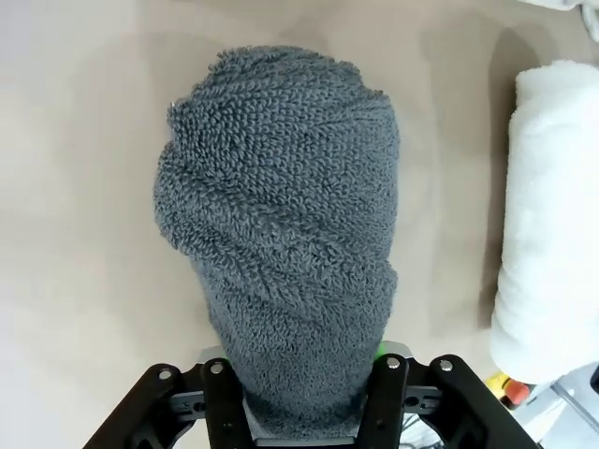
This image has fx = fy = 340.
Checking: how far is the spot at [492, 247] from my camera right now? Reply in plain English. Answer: The camera sees the spot at [492, 247] at a depth of 21.0 centimetres.
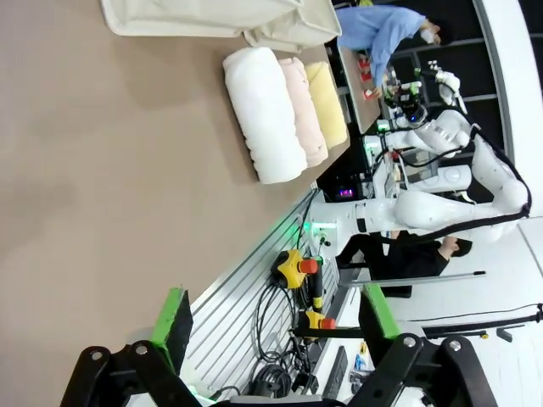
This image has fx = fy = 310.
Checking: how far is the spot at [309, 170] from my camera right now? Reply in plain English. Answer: The camera sees the spot at [309, 170] at a depth of 69.2 centimetres.
